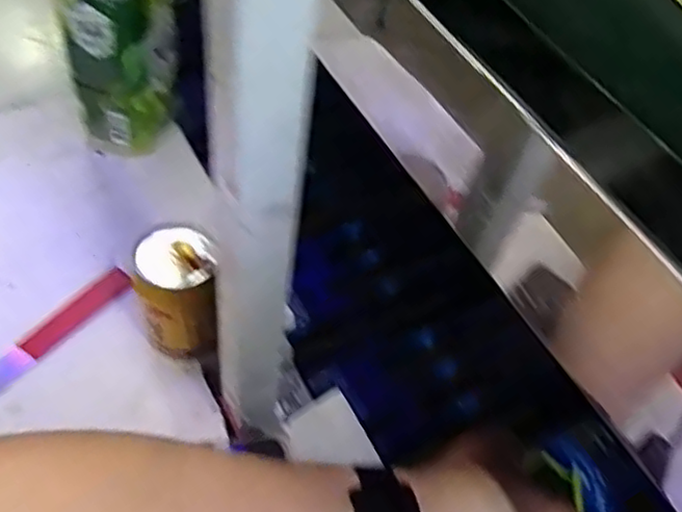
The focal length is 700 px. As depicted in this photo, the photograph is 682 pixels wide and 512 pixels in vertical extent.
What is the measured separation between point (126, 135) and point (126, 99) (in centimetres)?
3.9

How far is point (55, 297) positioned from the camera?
56.3 cm

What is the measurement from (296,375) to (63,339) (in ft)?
0.600

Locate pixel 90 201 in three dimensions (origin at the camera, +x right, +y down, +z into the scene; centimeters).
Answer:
(-22.7, -5.0, 62.9)

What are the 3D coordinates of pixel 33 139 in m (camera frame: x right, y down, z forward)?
(-0.287, -0.108, 0.646)

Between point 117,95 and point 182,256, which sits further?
point 117,95

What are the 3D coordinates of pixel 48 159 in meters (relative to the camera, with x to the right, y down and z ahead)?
(-0.268, -0.088, 0.635)

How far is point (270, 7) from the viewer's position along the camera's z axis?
0.765 ft

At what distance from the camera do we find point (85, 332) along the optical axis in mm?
530

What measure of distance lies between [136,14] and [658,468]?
1.610 feet

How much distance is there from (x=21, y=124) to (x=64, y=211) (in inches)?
4.52

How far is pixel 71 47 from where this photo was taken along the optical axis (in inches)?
22.30

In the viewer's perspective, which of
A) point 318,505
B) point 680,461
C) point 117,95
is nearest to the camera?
point 318,505

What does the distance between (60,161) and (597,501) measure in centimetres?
52.5

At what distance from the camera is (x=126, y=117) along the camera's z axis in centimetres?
61.1

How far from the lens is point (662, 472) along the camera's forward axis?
1.422ft

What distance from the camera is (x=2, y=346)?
0.525m

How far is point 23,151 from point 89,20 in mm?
165

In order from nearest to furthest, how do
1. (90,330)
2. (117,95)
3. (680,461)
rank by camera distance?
(680,461) → (90,330) → (117,95)

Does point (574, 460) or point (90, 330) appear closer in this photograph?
point (574, 460)

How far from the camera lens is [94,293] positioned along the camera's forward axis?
0.552 metres

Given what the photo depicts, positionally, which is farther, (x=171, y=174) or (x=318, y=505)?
(x=171, y=174)

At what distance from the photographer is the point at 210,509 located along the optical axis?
32.3 cm
